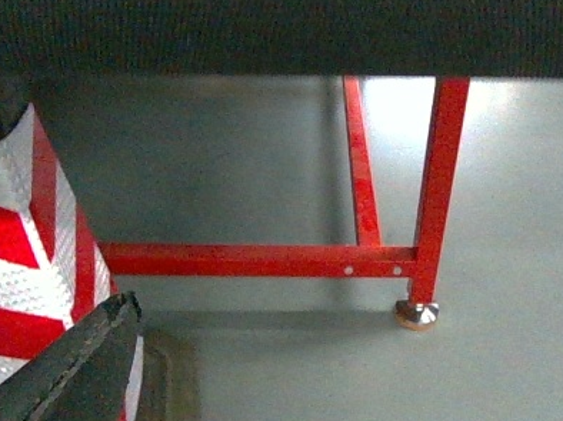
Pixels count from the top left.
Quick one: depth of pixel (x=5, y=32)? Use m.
Roughly 0.137 m

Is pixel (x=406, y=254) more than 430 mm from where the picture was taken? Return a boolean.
True

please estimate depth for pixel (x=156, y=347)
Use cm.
Roughly 97.1 cm

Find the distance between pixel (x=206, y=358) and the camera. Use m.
Roughly 0.982 m

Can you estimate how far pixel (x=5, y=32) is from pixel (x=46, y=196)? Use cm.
Roughly 51.1 cm

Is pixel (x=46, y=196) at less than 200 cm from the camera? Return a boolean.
True

